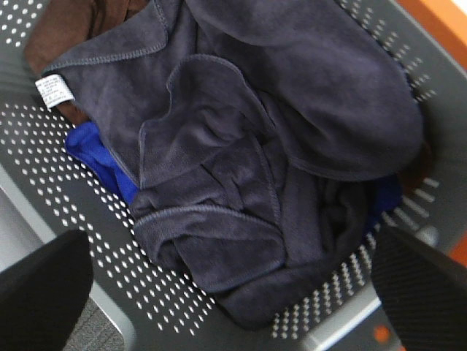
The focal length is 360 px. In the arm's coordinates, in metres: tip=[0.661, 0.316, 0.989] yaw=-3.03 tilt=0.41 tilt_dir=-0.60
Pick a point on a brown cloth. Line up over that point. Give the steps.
Brown cloth: pixel (68, 22)
Spot straight below the gripper: (298, 177)
Offset right in the image ≈ -0.219 m
Offset up in the image ≈ 0.135 m
Image right, in the arm's axes = (cos(yaw), sin(yaw)) = (cos(-3.03), sin(-3.03)) = (-0.994, -0.111)
Image up, in the arm's axes = (-sin(yaw), cos(yaw)) = (0.111, -0.994)
Move = offset right · image right + offset up · image up = -0.219 · (-0.994, -0.111) + 0.135 · (0.111, -0.994) = (0.233, -0.110) m
Goal = tip + move = (0.661, 0.316) + (0.233, -0.110) = (0.894, 0.206) m
Length of the move = √(0.233² + (-0.110)²) = 0.258 m
Already lined up (within 0.02 m)? 0.258 ≥ 0.02, so no
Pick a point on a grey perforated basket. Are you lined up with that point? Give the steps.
Grey perforated basket: pixel (159, 311)
Spot straight below the gripper: (298, 177)
Offset right in the image ≈ -0.090 m
Offset up in the image ≈ -0.097 m
Image right, in the arm's axes = (cos(yaw), sin(yaw)) = (cos(-3.03), sin(-3.03)) = (-0.994, -0.111)
Image up, in the arm's axes = (-sin(yaw), cos(yaw)) = (0.111, -0.994)
Move = offset right · image right + offset up · image up = -0.090 · (-0.994, -0.111) + (-0.097) · (0.111, -0.994) = (0.079, 0.106) m
Goal = tip + move = (0.661, 0.316) + (0.079, 0.106) = (0.740, 0.422) m
Length of the move = √(0.079² + 0.106²) = 0.132 m
Lined up (within 0.02 m)? 0.132 ≥ 0.02, so no
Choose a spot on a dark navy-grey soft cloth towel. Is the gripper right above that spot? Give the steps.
Dark navy-grey soft cloth towel: pixel (249, 113)
Spot straight below the gripper: (298, 177)
Offset right in the image ≈ -0.048 m
Offset up in the image ≈ 0.053 m
Image right, in the arm's axes = (cos(yaw), sin(yaw)) = (cos(-3.03), sin(-3.03)) = (-0.994, -0.111)
Image up, in the arm's axes = (-sin(yaw), cos(yaw)) = (0.111, -0.994)
Move = offset right · image right + offset up · image up = -0.048 · (-0.994, -0.111) + 0.053 · (0.111, -0.994) = (0.054, -0.047) m
Goal = tip + move = (0.661, 0.316) + (0.054, -0.047) = (0.715, 0.269) m
Length of the move = √(0.054² + (-0.047)²) = 0.072 m
Lined up (within 0.02 m)? 0.072 ≥ 0.02, so no
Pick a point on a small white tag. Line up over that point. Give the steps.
Small white tag: pixel (54, 91)
Spot straight below the gripper: (298, 177)
Offset right in the image ≈ -0.231 m
Offset up in the image ≈ 0.070 m
Image right, in the arm's axes = (cos(yaw), sin(yaw)) = (cos(-3.03), sin(-3.03)) = (-0.994, -0.111)
Image up, in the arm's axes = (-sin(yaw), cos(yaw)) = (0.111, -0.994)
Move = offset right · image right + offset up · image up = -0.231 · (-0.994, -0.111) + 0.070 · (0.111, -0.994) = (0.237, -0.044) m
Goal = tip + move = (0.661, 0.316) + (0.237, -0.044) = (0.898, 0.272) m
Length of the move = √(0.237² + (-0.044)²) = 0.241 m
Already lined up (within 0.02 m)? 0.241 ≥ 0.02, so no
